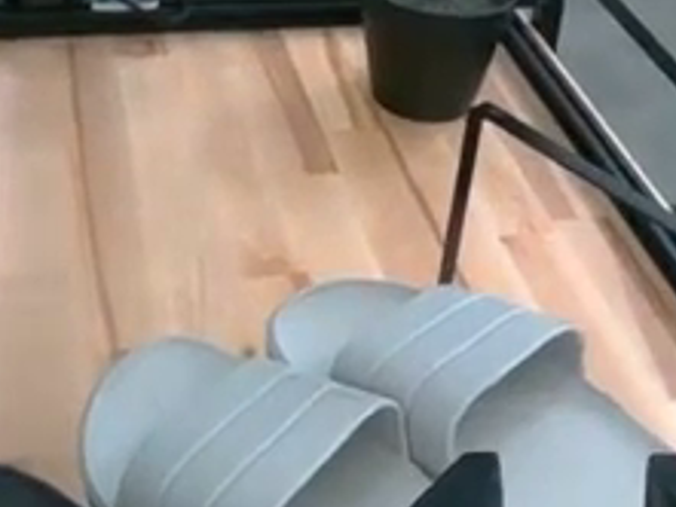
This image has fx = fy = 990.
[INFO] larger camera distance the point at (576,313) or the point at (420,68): point at (420,68)
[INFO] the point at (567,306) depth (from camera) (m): 0.614
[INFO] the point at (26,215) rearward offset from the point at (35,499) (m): 0.257
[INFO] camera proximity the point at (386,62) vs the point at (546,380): point at (546,380)
